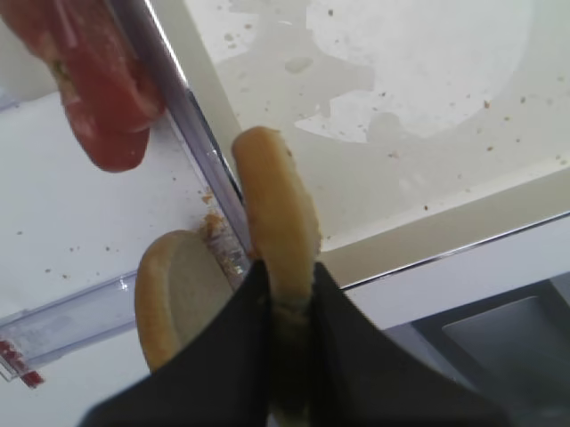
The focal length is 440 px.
1. Depth-wise, point (460,192) or point (89,330): which comes first? Tell me briefly.
Point (460,192) is closer to the camera.
2. Work out how far point (45,171) is from the camera's viewpoint. Tell me briefly.
Around 0.225 m.
3. How far from the camera would you say point (519,85) is? Tell me briefly.
I'd estimate 0.209 m.
4. Depth of point (280,85) from the viewer? Tell me briefly.
Depth: 0.207 m.
5. Please give distance of point (45,171) from point (519,85). Tell me briefly.
That's roughly 0.237 m.
6. What is the true 3D distance from point (89,330) to point (460,192)? Tell me briefly.
0.232 m or so.
7. Please tell me the depth of point (431,64) as seen from the camera. Tell me briefly.
Approximately 0.204 m.
